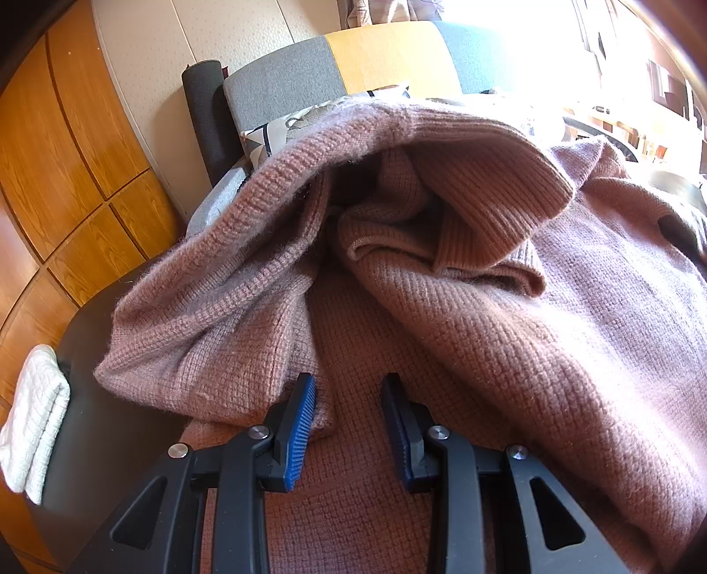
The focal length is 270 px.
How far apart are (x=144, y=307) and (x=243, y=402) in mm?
62

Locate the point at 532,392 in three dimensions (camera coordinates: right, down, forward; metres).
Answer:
(0.059, 0.026, 0.071)

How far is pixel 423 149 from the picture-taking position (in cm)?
10.6

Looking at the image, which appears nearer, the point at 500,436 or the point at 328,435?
the point at 500,436

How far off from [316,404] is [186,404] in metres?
0.06

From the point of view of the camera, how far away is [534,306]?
11.0 cm

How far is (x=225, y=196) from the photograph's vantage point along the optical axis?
573mm

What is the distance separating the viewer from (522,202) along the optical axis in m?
0.10

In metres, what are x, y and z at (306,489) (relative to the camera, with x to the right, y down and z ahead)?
(-0.017, 0.072, 0.094)

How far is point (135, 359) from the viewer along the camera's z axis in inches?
3.96

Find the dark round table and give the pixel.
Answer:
(89, 406)

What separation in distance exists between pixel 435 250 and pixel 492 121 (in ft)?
0.23

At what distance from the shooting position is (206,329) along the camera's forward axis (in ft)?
0.39

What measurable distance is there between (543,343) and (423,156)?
0.09 m

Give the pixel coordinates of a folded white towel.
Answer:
[36,420]

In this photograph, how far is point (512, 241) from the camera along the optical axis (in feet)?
0.33

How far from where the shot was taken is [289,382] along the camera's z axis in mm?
110

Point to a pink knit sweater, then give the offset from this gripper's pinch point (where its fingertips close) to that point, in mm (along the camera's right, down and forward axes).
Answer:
(486, 331), offset (50, -27, -41)

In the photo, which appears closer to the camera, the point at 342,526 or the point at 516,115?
the point at 342,526
